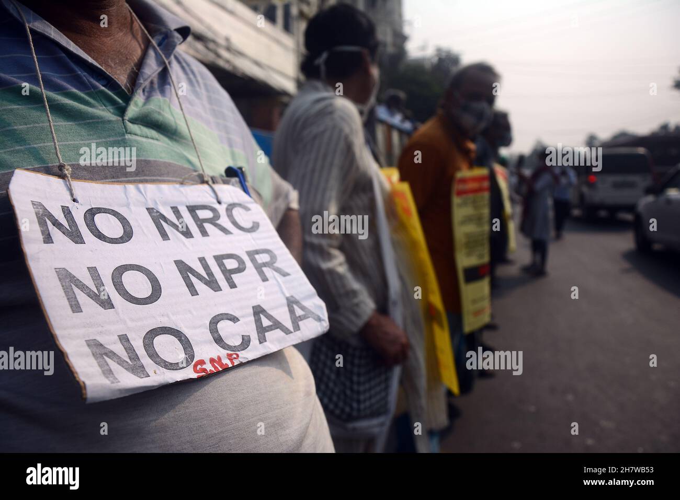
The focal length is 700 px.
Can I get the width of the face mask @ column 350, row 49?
18 cm
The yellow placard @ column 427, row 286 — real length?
54 cm
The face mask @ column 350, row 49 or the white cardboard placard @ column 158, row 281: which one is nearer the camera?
the white cardboard placard
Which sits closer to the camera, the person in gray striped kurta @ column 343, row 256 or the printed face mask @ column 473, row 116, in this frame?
the person in gray striped kurta
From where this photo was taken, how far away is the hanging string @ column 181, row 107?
104 cm
